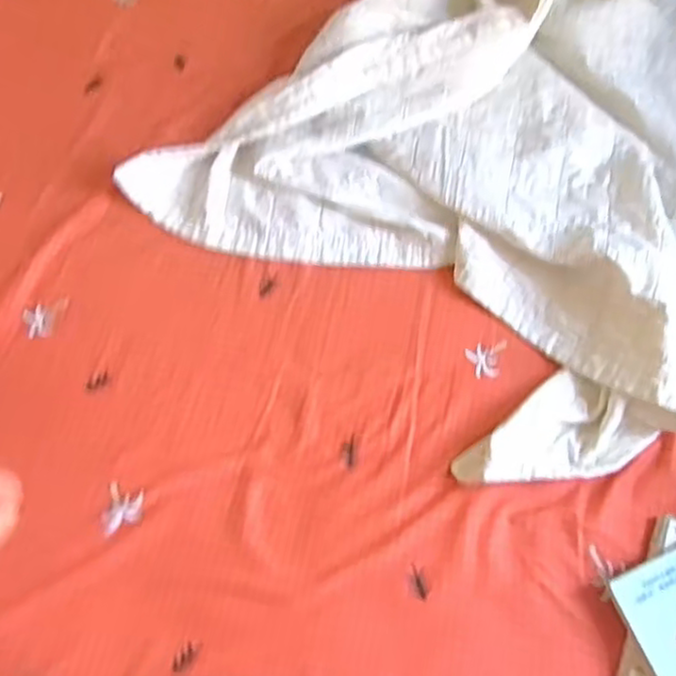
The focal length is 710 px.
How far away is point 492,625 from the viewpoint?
0.811 meters

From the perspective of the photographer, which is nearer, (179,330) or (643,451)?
(643,451)

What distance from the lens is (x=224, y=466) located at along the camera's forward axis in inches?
36.26

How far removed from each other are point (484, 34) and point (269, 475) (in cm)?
70.3

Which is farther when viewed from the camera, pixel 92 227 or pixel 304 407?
pixel 92 227

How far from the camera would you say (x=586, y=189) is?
956 mm

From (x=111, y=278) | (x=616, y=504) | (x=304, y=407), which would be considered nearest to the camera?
(x=616, y=504)

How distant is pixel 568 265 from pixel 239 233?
1.529 feet

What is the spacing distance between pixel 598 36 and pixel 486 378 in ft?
1.881

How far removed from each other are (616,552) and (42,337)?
2.582 ft

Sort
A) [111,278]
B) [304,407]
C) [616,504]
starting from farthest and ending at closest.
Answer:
1. [111,278]
2. [304,407]
3. [616,504]

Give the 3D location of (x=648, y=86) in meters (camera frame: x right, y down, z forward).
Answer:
(0.479, -0.389, 1.022)

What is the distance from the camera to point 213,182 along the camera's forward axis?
105.6cm

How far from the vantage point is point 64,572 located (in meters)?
0.892

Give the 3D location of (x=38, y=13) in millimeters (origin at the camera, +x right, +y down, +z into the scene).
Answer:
(-477, -529, 1221)

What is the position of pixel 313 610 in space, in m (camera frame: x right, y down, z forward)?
(-0.023, 0.310, 0.839)

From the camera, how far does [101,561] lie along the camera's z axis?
2.932ft

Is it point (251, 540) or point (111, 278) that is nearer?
point (251, 540)

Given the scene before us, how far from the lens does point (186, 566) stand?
0.879m

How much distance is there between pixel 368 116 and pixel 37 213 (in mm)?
492

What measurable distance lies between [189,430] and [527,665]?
49.6 cm

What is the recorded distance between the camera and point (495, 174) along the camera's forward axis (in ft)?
3.204

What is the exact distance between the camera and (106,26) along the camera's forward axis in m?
1.204
